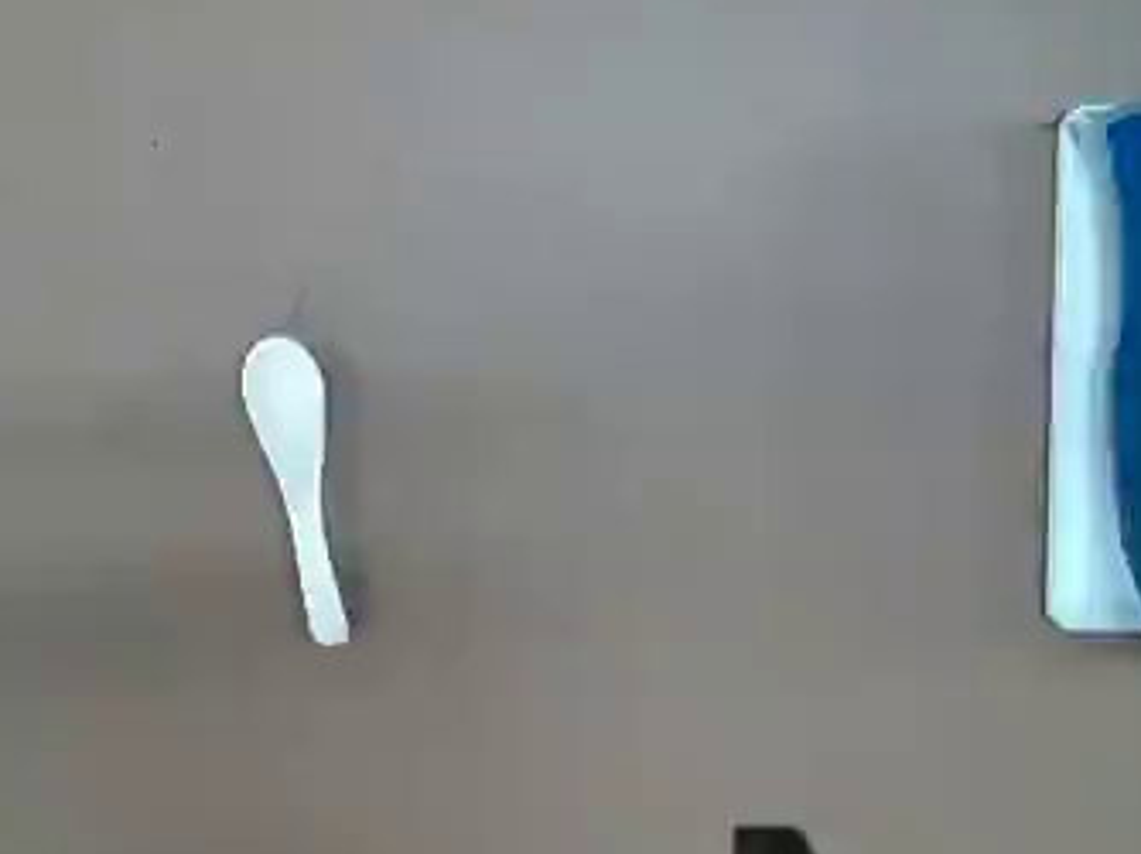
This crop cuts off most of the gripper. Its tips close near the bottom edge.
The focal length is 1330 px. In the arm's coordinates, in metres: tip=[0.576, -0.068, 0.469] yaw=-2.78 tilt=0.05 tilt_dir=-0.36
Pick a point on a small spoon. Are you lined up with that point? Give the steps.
Small spoon: pixel (281, 384)
Going straight down, the gripper lands at: (452, 411)
Offset right in the picture ≈ -0.076 m
Offset up in the picture ≈ 0.015 m
Picture right, in the arm's axes = (cos(yaw), sin(yaw)) = (cos(-2.78), sin(-2.78)) = (-0.935, -0.354)
Picture up, in the arm's axes = (-sin(yaw), cos(yaw)) = (0.354, -0.935)
Move = offset right × picture right + offset up × picture up = -0.076 × (-0.935, -0.354) + 0.015 × (0.354, -0.935) = (0.076, 0.013) m
New position = tip + move = (0.576, -0.068) + (0.076, 0.013) = (0.652, -0.055) m
Distance to move = √(0.076² + 0.013²) = 0.077 m
Lined up (within 0.02 m)? 0.077 ≥ 0.02, so no
